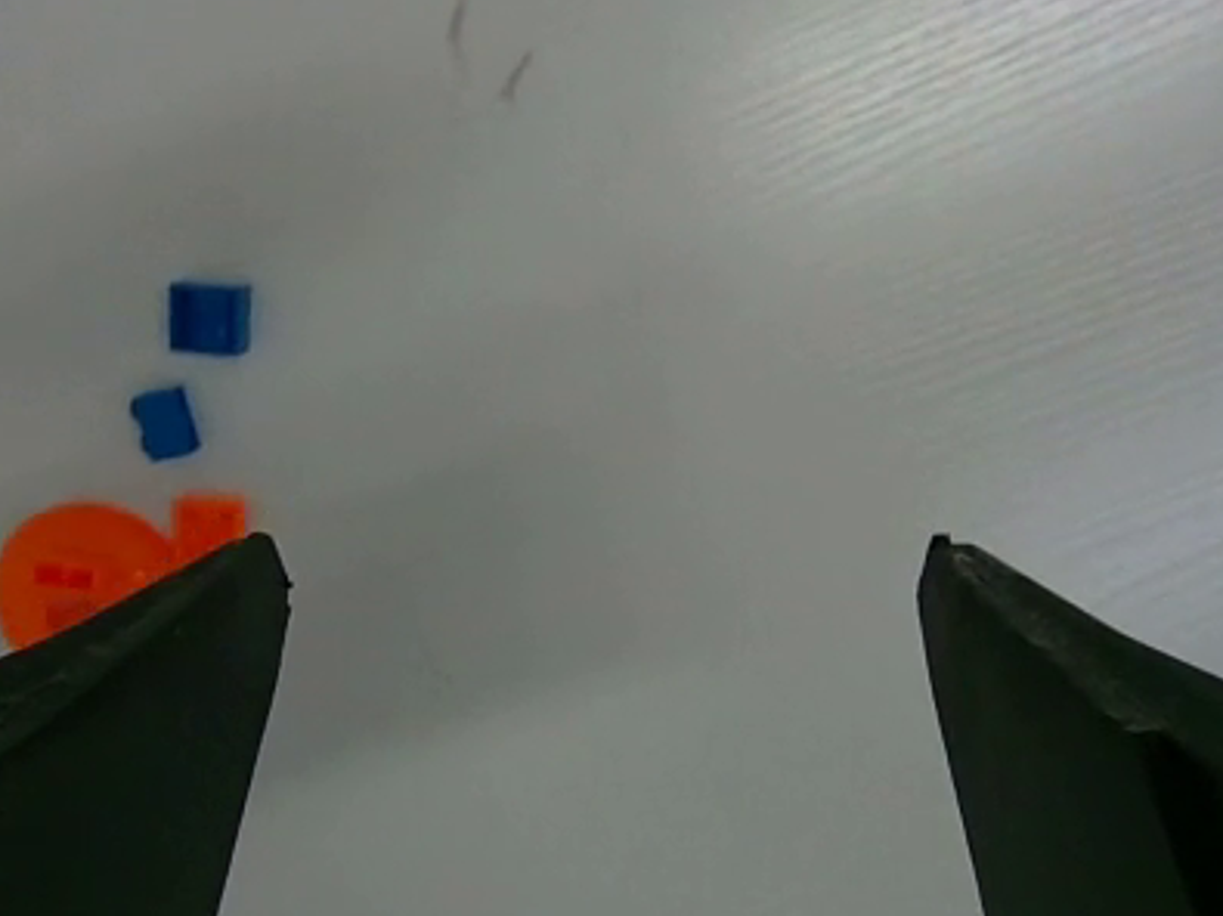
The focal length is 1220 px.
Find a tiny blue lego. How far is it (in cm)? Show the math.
Location: (202, 307)
Edge pixels: (171, 318), (249, 318)
Span in the image = 249 - 171 = 78 px
True span ~ 1.7 cm
Distance = focal length * true span / span in the image = 1220 * 1.7 / 78 = 26.6 cm
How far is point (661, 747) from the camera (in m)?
0.304
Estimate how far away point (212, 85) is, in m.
0.266
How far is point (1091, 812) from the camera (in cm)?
9.3
